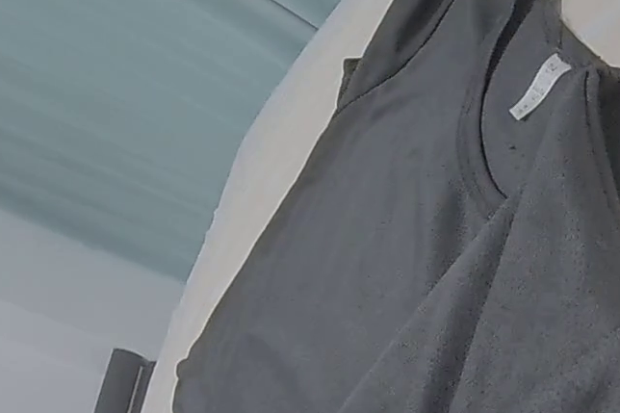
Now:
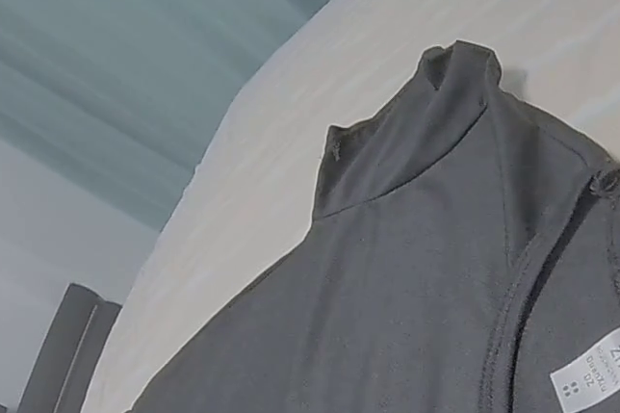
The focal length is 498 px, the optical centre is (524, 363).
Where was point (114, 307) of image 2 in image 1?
[157, 365]
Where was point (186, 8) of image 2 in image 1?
[179, 68]
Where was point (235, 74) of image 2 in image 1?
[236, 123]
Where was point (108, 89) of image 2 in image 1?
[119, 158]
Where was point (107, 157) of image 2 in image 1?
[129, 224]
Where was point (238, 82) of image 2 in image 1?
[241, 130]
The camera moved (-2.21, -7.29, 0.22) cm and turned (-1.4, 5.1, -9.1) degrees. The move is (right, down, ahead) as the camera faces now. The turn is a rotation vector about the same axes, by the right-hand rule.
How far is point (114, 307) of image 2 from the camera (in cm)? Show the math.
In image 1: (157, 365)
Lens distortion: too large to triangulate
Depth by eye: about 191.8 cm
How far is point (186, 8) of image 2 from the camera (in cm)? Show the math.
In image 1: (179, 68)
Lens distortion: too large to triangulate
Depth by eye: about 123.7 cm
